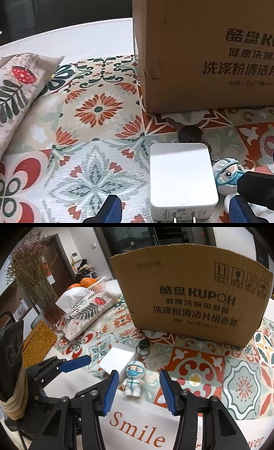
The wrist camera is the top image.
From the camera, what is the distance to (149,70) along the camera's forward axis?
17.4cm

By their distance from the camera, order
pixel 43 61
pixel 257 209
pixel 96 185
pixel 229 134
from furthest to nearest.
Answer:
pixel 43 61 → pixel 229 134 → pixel 96 185 → pixel 257 209

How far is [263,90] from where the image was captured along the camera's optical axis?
0.195 m

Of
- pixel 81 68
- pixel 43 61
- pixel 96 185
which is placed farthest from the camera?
pixel 81 68

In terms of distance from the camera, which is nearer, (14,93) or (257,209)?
(257,209)

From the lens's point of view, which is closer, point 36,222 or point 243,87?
point 36,222

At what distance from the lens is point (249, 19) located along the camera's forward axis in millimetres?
143

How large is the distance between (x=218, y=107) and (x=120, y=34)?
0.313m

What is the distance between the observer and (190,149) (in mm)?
144

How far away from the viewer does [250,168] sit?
0.151 m

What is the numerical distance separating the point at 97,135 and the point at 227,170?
0.398 feet

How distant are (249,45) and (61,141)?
0.198m

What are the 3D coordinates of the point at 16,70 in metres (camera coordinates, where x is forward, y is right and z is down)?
(0.216, -0.147, -0.054)

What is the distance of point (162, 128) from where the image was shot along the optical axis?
196mm

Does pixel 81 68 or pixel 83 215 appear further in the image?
pixel 81 68

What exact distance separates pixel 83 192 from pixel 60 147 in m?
0.059

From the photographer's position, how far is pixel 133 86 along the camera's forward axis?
0.846 ft

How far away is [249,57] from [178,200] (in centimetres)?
14.3

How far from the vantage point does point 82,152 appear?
0.180m

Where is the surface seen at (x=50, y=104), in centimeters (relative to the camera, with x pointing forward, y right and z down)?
(24.5, -11.1, -1.3)

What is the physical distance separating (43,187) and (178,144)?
0.118 meters

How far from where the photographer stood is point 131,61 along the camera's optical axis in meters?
0.316

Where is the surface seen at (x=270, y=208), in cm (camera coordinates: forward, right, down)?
(7.5, 6.3, 4.5)
